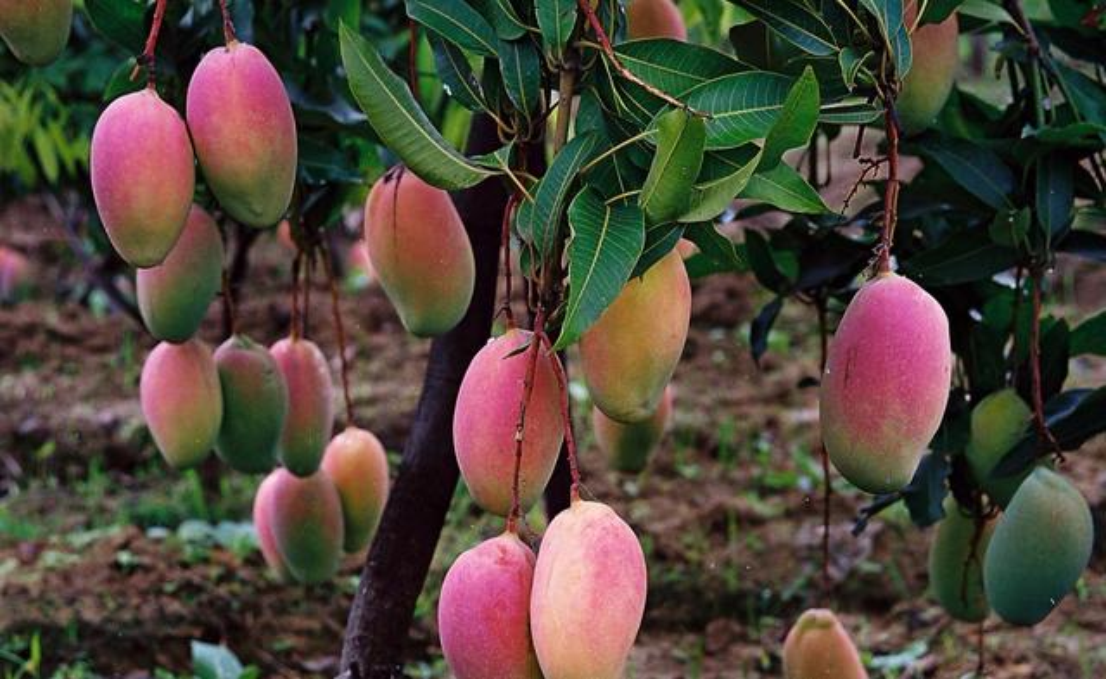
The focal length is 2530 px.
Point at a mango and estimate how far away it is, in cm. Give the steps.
Position in the image: (885, 382)
Edges: (868, 491), (902, 279)
Size in pixels = sqrt((902 - 868)**2 + (491 - 279)**2) = 215 px
Actual size ~ 13.1 cm
Depth = focal length * actual size / size in pixels = 2530 * 13.1 / 215 = 154.2 cm
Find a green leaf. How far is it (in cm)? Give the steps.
Position in the image: (403, 118)
Edges: (339, 30), (460, 187)
Size in pixels = sqrt((460 - 339)**2 + (187 - 30)**2) = 198 px
Actual size ~ 12.0 cm
Depth = focal length * actual size / size in pixels = 2530 * 12.0 / 198 = 153.3 cm
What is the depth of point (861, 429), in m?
1.536
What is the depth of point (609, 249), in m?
1.472
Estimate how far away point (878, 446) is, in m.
1.532
